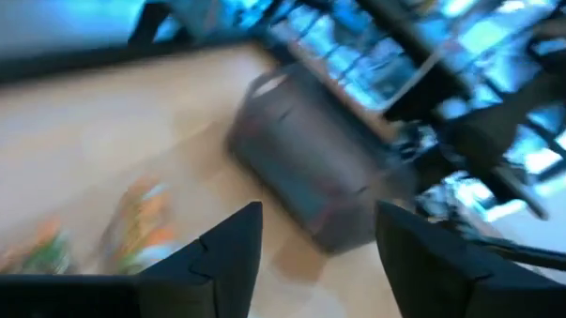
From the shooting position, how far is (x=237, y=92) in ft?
1.33

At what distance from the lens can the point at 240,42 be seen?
1.566 ft

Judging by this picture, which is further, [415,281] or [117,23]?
[117,23]

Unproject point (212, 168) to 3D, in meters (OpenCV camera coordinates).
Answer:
(-0.070, 0.009, 0.300)

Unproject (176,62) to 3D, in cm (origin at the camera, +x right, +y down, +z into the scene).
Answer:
(-13.1, -11.9, 37.2)

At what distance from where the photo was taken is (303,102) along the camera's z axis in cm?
40.3

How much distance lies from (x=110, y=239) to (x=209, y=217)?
81 millimetres

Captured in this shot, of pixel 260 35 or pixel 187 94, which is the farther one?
pixel 260 35

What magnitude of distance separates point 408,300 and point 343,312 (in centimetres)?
23.1

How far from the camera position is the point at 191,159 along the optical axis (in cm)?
29.1

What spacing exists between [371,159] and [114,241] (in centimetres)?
31.2

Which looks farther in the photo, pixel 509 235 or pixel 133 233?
pixel 509 235

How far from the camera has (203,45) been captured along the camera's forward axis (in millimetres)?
390

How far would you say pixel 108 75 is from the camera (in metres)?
0.29

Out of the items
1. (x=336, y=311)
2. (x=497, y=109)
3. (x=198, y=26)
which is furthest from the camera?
(x=497, y=109)

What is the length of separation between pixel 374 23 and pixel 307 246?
24.69 inches

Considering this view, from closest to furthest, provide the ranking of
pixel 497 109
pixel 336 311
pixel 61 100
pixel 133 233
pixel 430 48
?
pixel 133 233, pixel 61 100, pixel 336 311, pixel 497 109, pixel 430 48

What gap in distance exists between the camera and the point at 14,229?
175 millimetres

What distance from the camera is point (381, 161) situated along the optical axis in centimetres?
41.1

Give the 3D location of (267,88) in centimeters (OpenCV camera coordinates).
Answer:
(-1.8, -7.9, 34.2)

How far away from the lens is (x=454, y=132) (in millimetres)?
427

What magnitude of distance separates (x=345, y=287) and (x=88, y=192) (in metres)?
0.25

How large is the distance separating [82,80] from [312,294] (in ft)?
0.93
